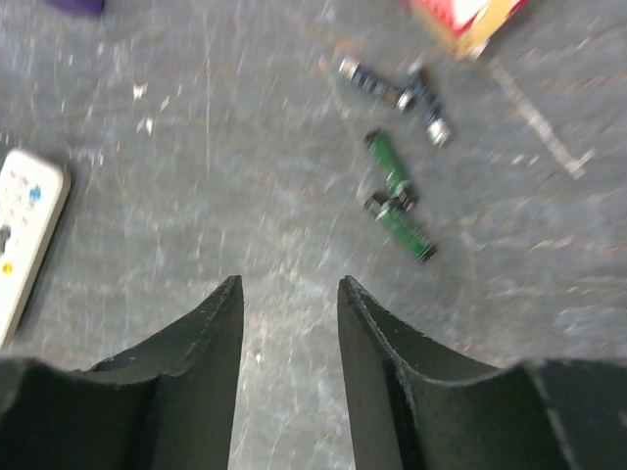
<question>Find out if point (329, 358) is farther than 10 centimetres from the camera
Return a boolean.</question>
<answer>True</answer>
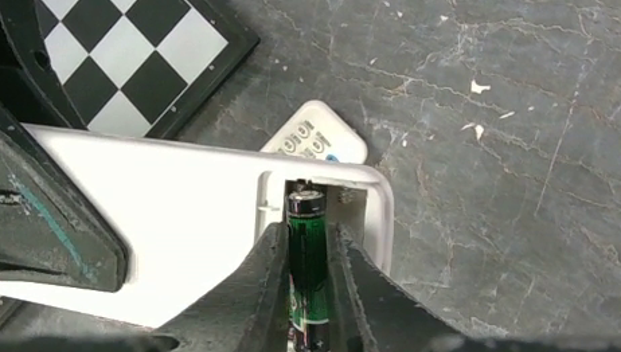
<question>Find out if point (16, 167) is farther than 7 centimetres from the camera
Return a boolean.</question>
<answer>True</answer>
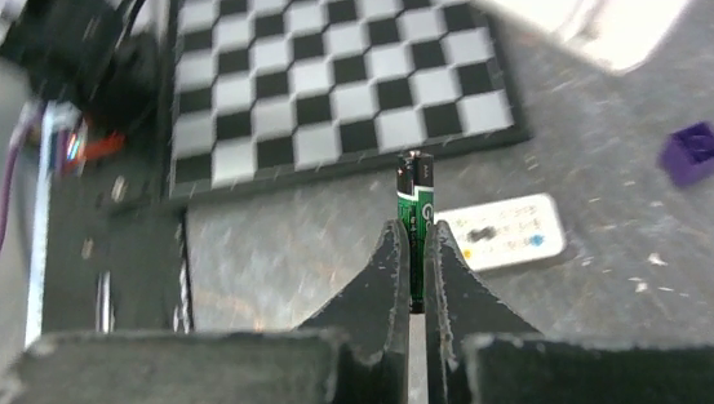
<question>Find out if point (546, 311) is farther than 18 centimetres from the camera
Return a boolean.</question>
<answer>True</answer>
